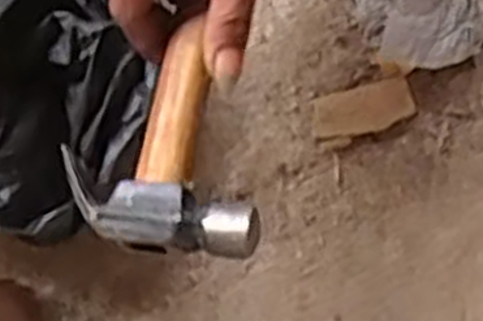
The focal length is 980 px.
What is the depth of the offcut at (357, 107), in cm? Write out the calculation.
Endpoints: (311, 127), (413, 95)
Physical size ≈ 6.3 cm
Apparent size = √((413 - 311)² + (127 - 95)²) = 107 px
Depth = focal length · physical size / apparent size = 980 · 6.3 / 107 = 57.7 cm
